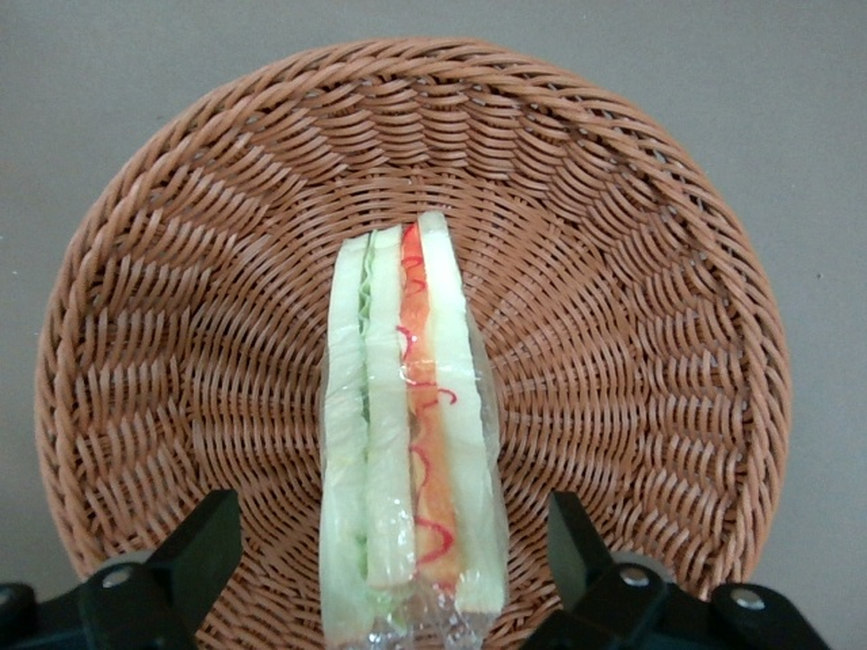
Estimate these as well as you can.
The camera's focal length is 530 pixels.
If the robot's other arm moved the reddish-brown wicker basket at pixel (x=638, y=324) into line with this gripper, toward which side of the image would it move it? left
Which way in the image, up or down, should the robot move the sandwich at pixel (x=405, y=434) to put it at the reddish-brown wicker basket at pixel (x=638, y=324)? up
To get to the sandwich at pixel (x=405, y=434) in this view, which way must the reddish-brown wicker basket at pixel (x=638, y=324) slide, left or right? left
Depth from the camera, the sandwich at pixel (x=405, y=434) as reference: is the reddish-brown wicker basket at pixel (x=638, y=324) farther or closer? farther
